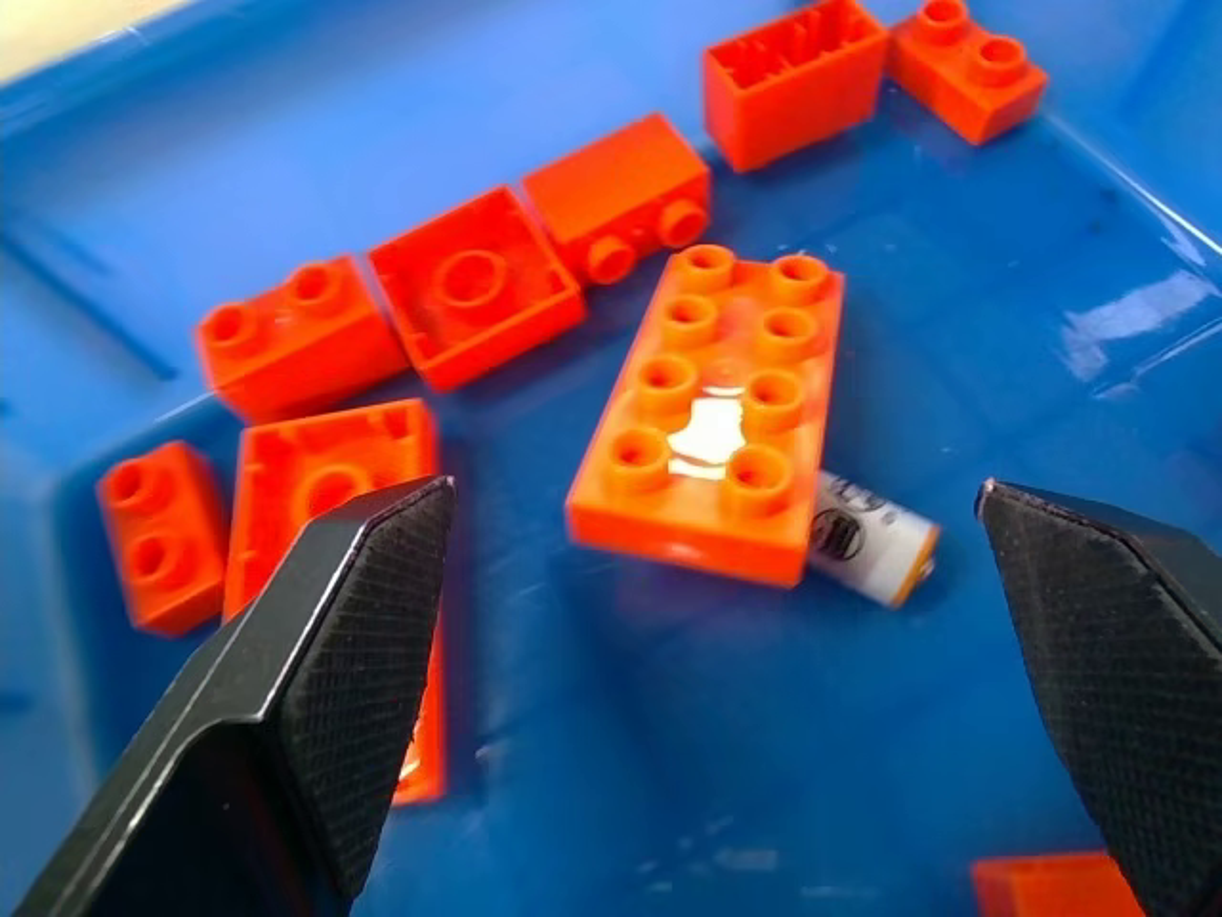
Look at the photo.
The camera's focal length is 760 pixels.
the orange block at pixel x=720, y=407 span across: 3.2cm
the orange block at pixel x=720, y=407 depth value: 11.5cm
